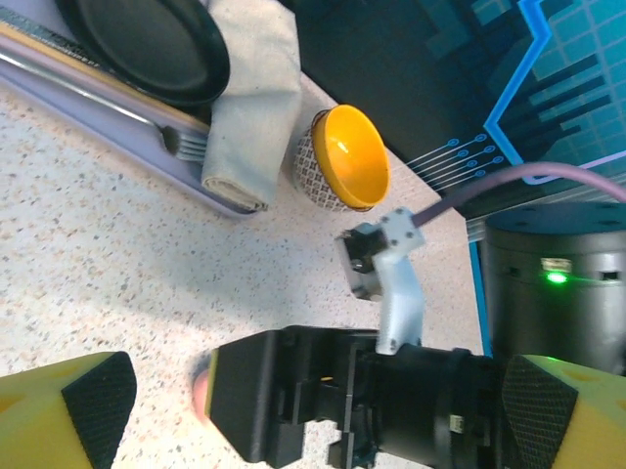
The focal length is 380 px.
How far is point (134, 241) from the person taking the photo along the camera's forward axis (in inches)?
11.04

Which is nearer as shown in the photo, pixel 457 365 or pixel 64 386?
pixel 64 386

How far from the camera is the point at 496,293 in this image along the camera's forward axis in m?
0.146

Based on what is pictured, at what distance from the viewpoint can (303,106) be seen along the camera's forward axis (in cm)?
49.1

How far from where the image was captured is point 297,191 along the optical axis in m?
0.435

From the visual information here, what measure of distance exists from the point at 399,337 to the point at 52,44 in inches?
11.98

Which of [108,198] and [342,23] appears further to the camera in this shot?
[342,23]

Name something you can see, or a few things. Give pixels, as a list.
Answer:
- pink case (201,386)

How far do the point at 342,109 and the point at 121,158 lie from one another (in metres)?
0.222

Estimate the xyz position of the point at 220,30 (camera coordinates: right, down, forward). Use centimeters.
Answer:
(-9.4, -20.7, 38.4)

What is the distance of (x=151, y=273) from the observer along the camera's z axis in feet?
0.929

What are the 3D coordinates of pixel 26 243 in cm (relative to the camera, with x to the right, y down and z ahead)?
(-17.5, 0.6, 23.1)

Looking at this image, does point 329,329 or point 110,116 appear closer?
point 329,329

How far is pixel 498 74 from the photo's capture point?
0.512 meters

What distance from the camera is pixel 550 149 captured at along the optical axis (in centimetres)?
63.3

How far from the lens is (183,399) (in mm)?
273

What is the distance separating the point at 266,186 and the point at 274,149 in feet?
0.131

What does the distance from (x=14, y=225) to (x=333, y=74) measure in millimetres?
421
